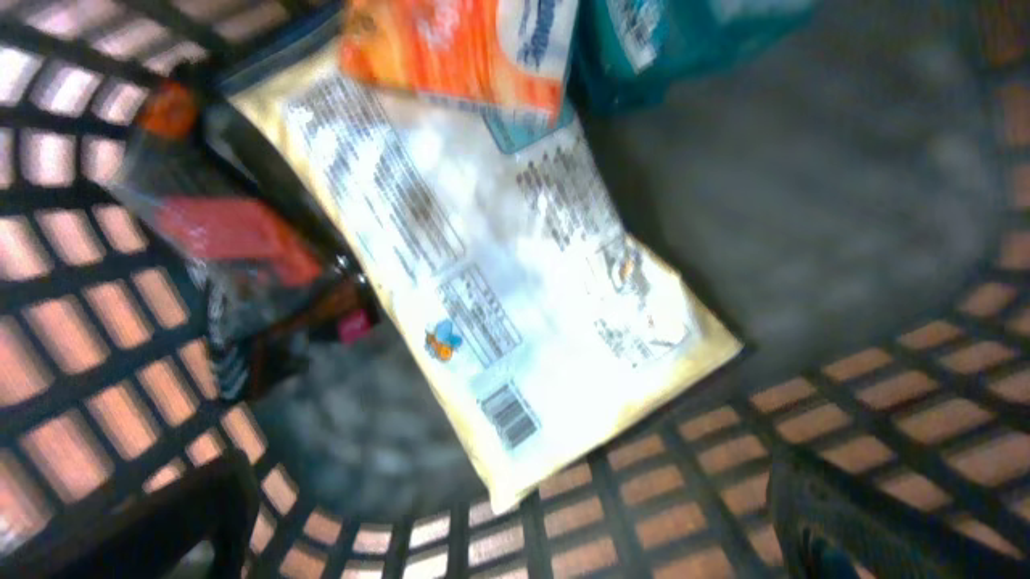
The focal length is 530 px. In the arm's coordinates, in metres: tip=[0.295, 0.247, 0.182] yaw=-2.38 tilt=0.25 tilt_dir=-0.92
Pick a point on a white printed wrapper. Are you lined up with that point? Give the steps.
White printed wrapper: pixel (559, 330)
Going straight down, the gripper lands at: (504, 312)
Gap right in the image ≈ 0.023 m
Gap up in the image ≈ -0.008 m
Image right, in the arm's axes = (cos(yaw), sin(yaw)) = (cos(-2.38), sin(-2.38)) = (-0.724, -0.690)
Image up, in the arm's axes = (-sin(yaw), cos(yaw)) = (0.690, -0.724)
Move = gap right × image right + gap up × image up = 0.023 × (-0.724, -0.690) + (-0.008) × (0.690, -0.724) = (-0.022, -0.010) m
New position = tip + move = (0.295, 0.247) + (-0.022, -0.010) = (0.273, 0.237) m
Length of the move = √((-0.022)² + (-0.010)²) = 0.024 m
Lined up (within 0.02 m)? 0.024 ≥ 0.02, so no
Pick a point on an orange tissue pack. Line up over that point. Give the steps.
Orange tissue pack: pixel (473, 53)
Going straight down, the gripper lands at: (504, 312)
Gap right in the image ≈ -0.011 m
Gap up in the image ≈ 0.092 m
Image right, in the arm's axes = (cos(yaw), sin(yaw)) = (cos(-2.38), sin(-2.38)) = (-0.724, -0.690)
Image up, in the arm's axes = (-sin(yaw), cos(yaw)) = (0.690, -0.724)
Move = gap right × image right + gap up × image up = -0.011 × (-0.724, -0.690) + 0.092 × (0.690, -0.724) = (0.071, -0.059) m
New position = tip + move = (0.295, 0.247) + (0.071, -0.059) = (0.366, 0.188) m
Length of the move = √(0.071² + (-0.059)²) = 0.092 m
Lined up before moving (within 0.02 m)? 0.092 ≥ 0.02, so no
